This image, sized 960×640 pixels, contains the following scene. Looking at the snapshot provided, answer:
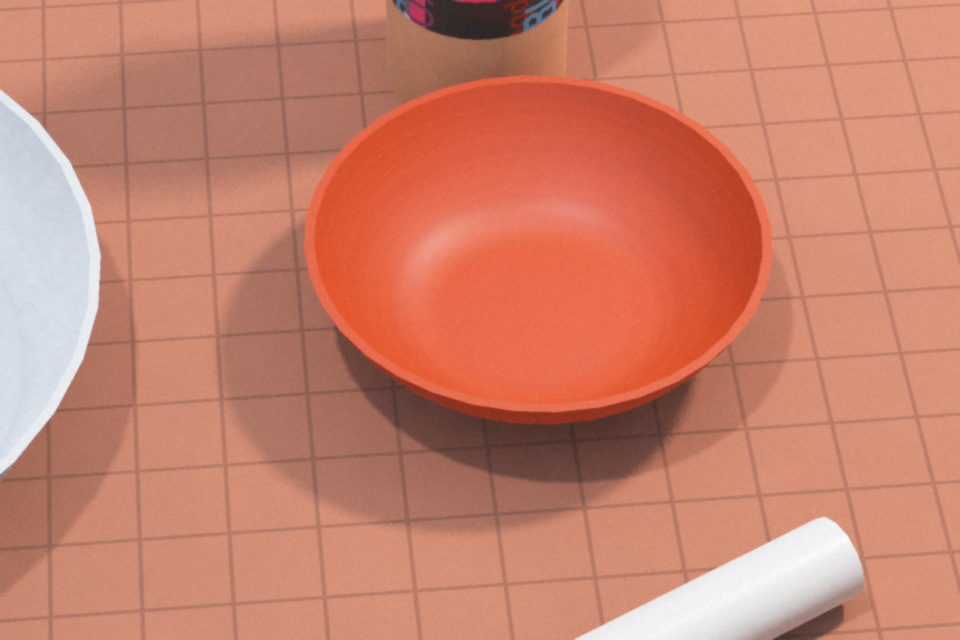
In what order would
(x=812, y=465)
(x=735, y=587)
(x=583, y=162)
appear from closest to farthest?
(x=735, y=587)
(x=812, y=465)
(x=583, y=162)

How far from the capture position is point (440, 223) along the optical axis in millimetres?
1025

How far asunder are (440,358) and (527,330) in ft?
0.10

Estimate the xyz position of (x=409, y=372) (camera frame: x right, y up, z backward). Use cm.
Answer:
(-2.1, -1.6, -97.4)

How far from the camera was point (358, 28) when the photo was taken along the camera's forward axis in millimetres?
1100

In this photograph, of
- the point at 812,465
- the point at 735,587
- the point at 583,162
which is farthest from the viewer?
the point at 583,162

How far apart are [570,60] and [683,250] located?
10.7cm

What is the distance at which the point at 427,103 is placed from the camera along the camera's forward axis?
1.02 meters

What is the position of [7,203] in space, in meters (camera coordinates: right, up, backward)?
(-0.147, 0.036, -1.010)

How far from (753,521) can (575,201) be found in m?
0.13

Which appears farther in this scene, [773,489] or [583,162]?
[583,162]

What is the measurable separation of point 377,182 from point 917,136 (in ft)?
0.61

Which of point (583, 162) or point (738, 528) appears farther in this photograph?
point (583, 162)

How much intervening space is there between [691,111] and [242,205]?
15.4cm

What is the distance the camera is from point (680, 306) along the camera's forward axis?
100.2 cm

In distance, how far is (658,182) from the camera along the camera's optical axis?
1.02 metres

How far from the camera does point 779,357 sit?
1000mm

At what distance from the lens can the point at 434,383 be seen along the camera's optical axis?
97.6 centimetres

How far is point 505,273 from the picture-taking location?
101.7 cm

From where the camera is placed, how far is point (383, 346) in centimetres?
98.0

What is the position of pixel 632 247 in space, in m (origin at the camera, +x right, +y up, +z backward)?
(0.048, 0.023, -1.023)

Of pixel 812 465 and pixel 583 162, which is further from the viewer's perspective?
pixel 583 162

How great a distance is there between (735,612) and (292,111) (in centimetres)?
26.3
